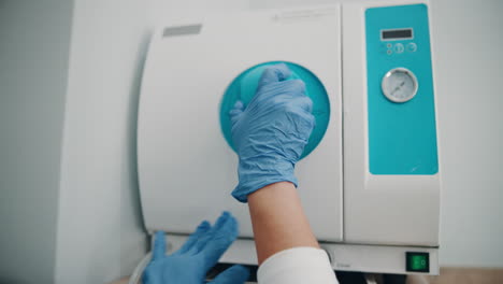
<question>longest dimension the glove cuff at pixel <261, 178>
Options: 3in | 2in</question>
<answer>3in</answer>
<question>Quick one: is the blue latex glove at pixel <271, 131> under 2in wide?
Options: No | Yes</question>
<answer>No</answer>
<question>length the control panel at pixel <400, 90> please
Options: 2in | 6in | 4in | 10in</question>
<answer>10in</answer>
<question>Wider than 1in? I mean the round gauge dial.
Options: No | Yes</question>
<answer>Yes</answer>
